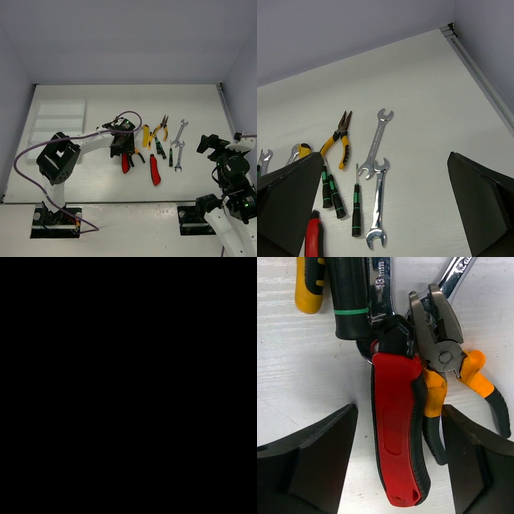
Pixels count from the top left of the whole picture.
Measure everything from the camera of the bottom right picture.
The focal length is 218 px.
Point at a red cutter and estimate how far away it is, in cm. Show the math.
Pixel: (397, 430)
Edge pixels: (372, 411), (423, 410)
Apparent size = sqrt((423 - 372)^2 + (411 - 410)^2) = 51 px
Physical size ≈ 3.1 cm
Depth = focal length * physical size / apparent size = 218 * 3.1 / 51 = 13.3 cm
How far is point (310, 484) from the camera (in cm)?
8.1
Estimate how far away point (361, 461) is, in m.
0.174
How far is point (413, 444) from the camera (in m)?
0.136
